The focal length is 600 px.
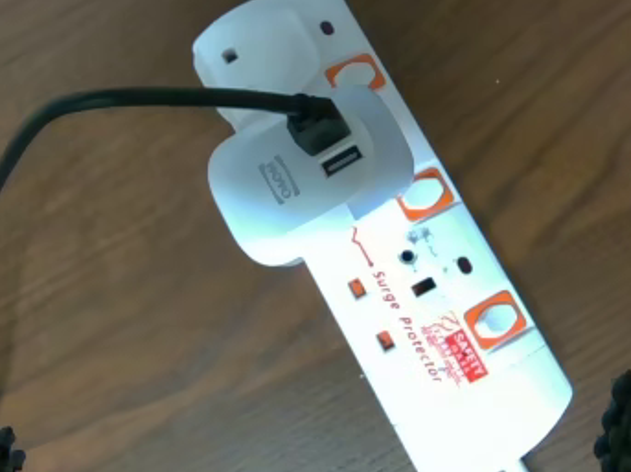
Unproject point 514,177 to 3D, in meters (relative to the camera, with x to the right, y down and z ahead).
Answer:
(0.083, -0.025, 0.254)

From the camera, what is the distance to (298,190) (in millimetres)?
201

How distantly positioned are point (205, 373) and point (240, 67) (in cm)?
13.1

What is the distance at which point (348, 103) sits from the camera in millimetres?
205

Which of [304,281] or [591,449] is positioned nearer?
[591,449]

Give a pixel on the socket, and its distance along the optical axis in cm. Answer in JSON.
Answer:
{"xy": [436, 322], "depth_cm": 22.6}

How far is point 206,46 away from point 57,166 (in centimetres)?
9.5

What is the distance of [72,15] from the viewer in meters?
0.282

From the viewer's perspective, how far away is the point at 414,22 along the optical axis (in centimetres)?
26.5

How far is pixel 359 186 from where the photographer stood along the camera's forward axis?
0.656 feet

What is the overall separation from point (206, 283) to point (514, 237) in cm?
13.2

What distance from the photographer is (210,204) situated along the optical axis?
0.265m

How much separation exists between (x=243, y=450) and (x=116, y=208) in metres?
0.122

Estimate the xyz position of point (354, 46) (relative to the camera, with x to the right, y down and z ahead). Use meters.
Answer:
(0.015, -0.077, 0.244)

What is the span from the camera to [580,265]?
0.816ft

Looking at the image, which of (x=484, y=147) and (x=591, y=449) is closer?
(x=591, y=449)

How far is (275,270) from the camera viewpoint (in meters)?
0.259

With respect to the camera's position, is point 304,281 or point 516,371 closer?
point 516,371
